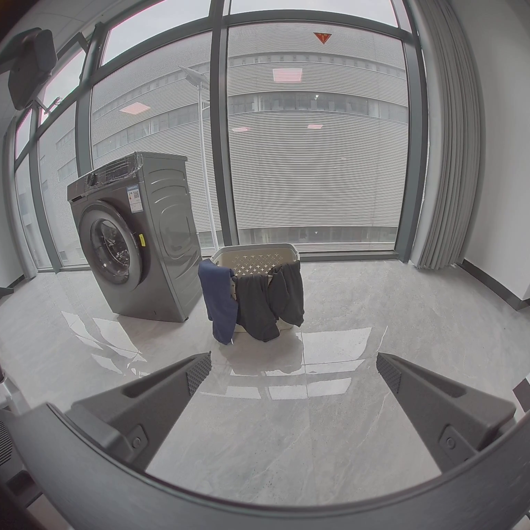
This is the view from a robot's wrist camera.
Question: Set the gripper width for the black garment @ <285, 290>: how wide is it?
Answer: 13.6 cm

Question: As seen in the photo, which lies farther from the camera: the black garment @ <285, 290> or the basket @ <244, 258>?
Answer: the basket

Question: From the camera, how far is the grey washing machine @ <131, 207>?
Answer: 55.6 cm

